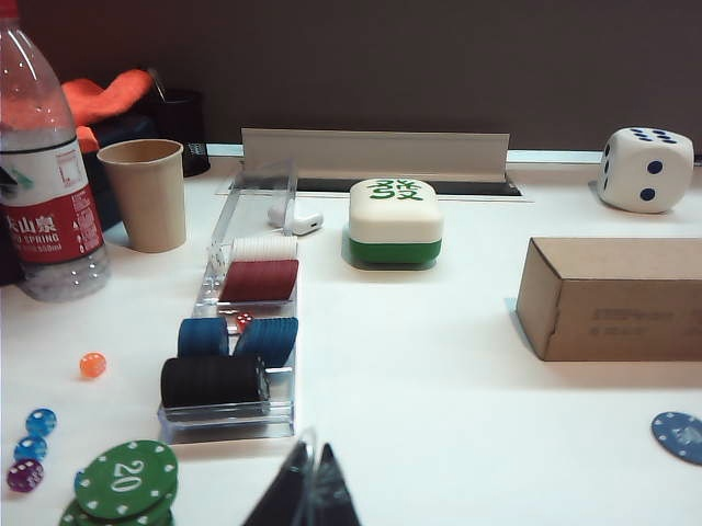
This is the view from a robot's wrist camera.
From the jaws, how far left or right is the green chip at (x=125, y=480)? 3.4in to the left
left or right of the gripper, the box at (x=609, y=298)? right
Teleop check — nudging the hand 7in forward, would it still be short of the white-and-green case at (x=395, y=223)? Return a boolean. true
Tell me the along-axis distance from the gripper's tips to the box at (x=609, y=298). roughly 8.4in
What's the gripper-frame vertical offset between the gripper's line and the green chip at (x=125, y=480)? 3.7in down
How far does the TCP still need to travel forward to reach the level of the green chip at (x=125, y=480)? roughly 2.7in
